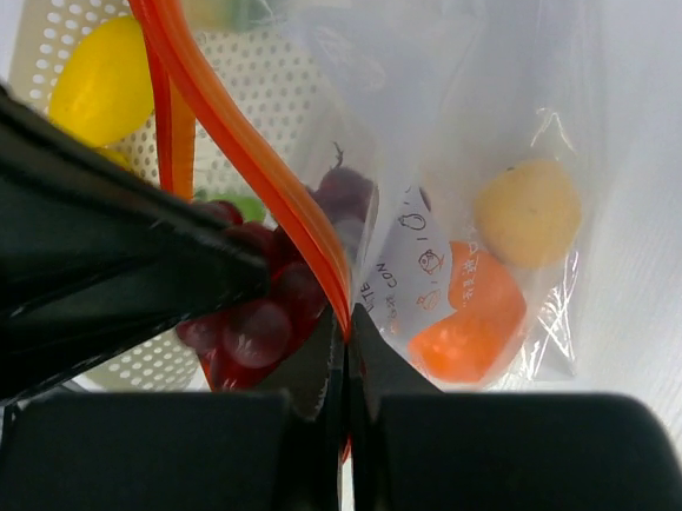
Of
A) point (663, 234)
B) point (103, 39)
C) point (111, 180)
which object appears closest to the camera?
point (111, 180)

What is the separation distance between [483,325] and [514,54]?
0.170 metres

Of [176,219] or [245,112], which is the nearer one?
[176,219]

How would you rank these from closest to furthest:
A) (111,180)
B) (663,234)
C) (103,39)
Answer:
1. (111,180)
2. (663,234)
3. (103,39)

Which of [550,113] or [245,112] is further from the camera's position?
[245,112]

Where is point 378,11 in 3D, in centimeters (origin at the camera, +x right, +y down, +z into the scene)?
(2.5, -16.4, 30.6)

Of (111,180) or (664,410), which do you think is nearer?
(111,180)

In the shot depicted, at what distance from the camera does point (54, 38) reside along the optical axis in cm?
33.9

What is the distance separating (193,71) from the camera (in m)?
0.108

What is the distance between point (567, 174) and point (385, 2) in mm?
164

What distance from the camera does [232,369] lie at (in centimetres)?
14.2

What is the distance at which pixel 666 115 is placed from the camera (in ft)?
0.867

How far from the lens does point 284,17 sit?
322 millimetres

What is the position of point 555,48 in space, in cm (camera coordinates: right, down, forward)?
(13.2, -12.8, 27.8)

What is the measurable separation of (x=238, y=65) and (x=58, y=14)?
130 mm

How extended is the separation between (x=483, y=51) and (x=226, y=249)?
0.237m

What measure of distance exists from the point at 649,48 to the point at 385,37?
15.9 cm

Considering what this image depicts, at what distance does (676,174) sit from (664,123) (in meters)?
0.032

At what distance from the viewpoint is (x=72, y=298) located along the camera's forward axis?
120mm

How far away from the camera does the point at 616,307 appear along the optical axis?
29.3cm

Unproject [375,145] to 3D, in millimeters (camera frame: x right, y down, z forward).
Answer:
(23, -74, 311)

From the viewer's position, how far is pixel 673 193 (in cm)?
27.0

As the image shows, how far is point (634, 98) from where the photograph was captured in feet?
0.880
